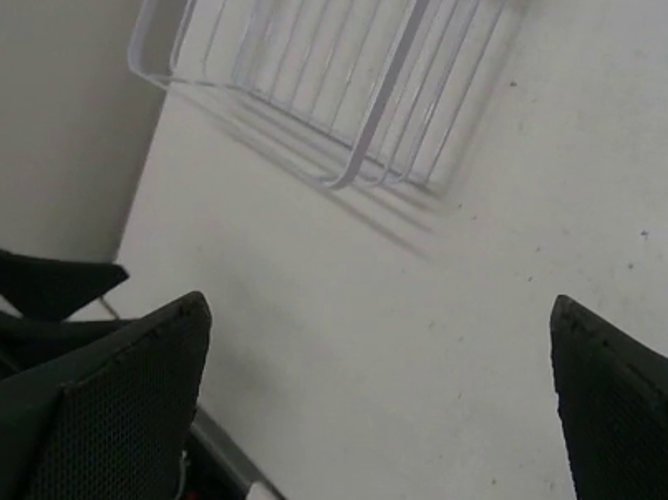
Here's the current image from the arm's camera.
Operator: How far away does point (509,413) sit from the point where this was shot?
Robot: 420 millimeters.
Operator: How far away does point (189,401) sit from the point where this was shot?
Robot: 143 millimeters.
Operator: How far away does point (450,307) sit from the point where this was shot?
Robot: 461 millimeters.
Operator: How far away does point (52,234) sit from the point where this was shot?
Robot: 840 millimeters.
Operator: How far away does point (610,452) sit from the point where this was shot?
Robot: 102 millimeters.
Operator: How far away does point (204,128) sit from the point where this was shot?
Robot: 700 millimeters.
